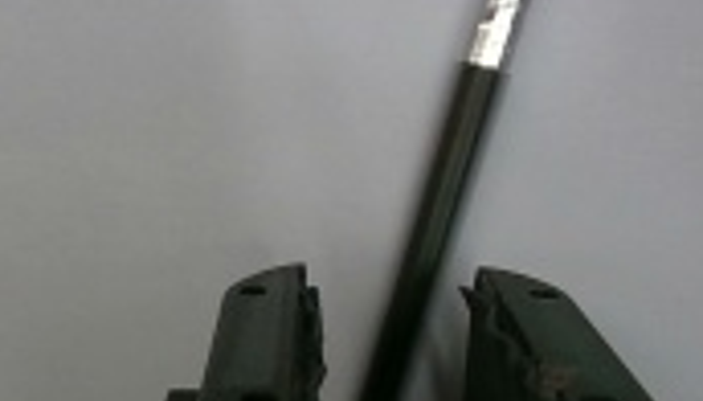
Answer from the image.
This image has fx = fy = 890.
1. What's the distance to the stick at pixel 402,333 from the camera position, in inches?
around 4.4 inches
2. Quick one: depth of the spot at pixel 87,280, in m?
around 0.115 meters
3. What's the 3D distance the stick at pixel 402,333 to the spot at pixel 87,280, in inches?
around 1.6 inches
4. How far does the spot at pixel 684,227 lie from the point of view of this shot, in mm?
around 111 millimeters
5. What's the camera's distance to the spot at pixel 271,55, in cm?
around 11.4 centimeters
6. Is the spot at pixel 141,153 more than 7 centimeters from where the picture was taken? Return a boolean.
true
